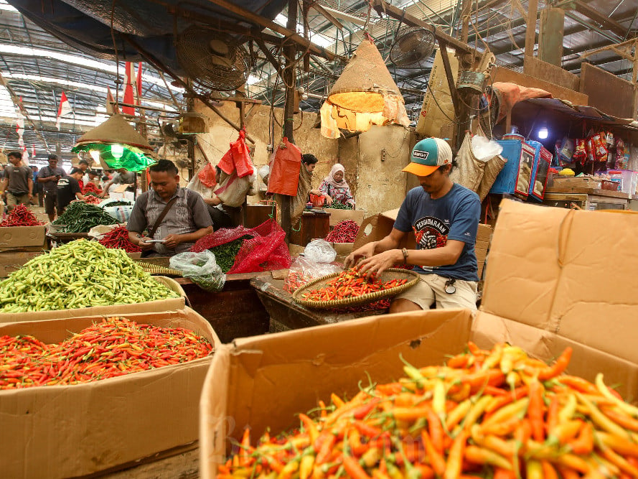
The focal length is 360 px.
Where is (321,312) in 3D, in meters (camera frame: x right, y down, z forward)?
(0.02, 0.56, 2.75)

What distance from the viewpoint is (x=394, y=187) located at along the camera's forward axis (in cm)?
1137

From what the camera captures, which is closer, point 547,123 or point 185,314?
point 185,314

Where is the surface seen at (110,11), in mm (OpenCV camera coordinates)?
(-2517, -2748, 4254)

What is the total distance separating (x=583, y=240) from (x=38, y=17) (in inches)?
239

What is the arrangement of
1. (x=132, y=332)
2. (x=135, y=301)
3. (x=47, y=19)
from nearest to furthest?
(x=132, y=332) < (x=135, y=301) < (x=47, y=19)

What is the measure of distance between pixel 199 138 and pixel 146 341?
9.46 m

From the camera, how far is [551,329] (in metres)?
1.37

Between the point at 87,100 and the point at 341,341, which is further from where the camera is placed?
the point at 87,100

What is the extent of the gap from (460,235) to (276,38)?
157 inches

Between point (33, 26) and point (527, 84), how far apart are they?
49.1 ft

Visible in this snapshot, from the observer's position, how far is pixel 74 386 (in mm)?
1768

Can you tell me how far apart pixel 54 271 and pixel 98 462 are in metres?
1.60

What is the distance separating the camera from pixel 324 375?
131 cm

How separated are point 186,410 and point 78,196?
10021 millimetres

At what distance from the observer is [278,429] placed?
128 cm

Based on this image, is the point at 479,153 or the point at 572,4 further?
the point at 572,4

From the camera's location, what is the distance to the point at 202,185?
6.71 metres

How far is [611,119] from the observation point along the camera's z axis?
285 inches

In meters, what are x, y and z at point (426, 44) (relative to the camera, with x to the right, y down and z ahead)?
(1.71, -3.09, 5.70)

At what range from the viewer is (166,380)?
201 cm

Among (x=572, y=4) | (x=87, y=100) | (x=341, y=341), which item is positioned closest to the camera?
(x=341, y=341)

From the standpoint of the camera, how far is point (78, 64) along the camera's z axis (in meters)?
14.1
